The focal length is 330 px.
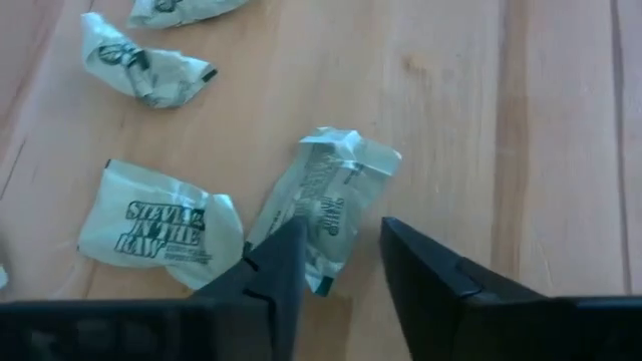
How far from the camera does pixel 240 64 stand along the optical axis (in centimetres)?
12.6

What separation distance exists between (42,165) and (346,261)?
11.4cm

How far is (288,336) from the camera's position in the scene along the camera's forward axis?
0.258 feet

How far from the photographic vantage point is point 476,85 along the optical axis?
0.405ft

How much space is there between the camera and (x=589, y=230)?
112mm

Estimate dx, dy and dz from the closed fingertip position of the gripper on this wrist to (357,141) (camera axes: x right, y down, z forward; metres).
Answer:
(0.003, -0.031, 0.007)

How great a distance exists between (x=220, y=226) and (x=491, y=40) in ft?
0.406

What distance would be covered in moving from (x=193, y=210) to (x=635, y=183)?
15.5cm

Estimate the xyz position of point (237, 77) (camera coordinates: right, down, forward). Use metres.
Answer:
(-0.031, -0.038, 0.124)

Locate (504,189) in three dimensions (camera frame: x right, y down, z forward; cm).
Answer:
(6.6, 0.4, 11.5)

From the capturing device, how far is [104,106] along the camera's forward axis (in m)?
0.122

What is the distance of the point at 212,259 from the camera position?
0.352 ft

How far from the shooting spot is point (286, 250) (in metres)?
0.080

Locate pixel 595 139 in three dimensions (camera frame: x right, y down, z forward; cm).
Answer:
(10.1, -1.4, 11.9)

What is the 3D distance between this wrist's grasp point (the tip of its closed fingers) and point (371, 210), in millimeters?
12

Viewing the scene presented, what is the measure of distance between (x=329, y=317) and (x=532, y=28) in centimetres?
13.4

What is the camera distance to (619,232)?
0.112m

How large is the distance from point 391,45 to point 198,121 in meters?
0.080

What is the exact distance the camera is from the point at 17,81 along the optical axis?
0.125 meters

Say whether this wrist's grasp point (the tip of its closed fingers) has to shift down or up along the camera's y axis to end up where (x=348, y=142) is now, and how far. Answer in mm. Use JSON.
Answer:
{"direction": "up", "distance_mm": 31}

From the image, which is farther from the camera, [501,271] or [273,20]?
[273,20]

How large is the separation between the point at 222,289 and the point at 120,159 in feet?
0.273

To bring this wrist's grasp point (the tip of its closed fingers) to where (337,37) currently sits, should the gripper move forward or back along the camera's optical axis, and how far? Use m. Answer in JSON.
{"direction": "forward", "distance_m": 0.019}

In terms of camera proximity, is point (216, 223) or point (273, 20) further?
point (273, 20)
